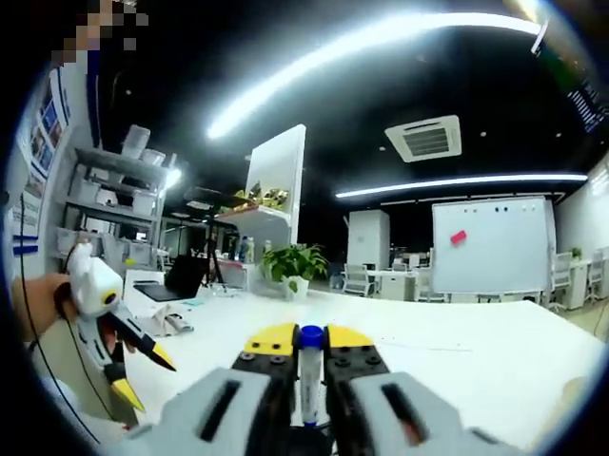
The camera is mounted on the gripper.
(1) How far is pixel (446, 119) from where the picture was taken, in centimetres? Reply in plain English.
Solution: The estimated depth of pixel (446, 119) from the camera is 162.0 cm.
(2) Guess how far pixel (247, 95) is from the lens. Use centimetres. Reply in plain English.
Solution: Pixel (247, 95) is at a depth of 183.8 cm.
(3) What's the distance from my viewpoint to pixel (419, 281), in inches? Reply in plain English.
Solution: Pixel (419, 281) sits 121.0 in from the camera.
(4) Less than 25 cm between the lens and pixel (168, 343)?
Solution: No.
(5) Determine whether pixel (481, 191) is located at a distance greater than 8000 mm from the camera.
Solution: No.
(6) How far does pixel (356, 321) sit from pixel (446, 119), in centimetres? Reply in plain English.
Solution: The actual distance between pixel (446, 119) and pixel (356, 321) is close to 225.6 cm.
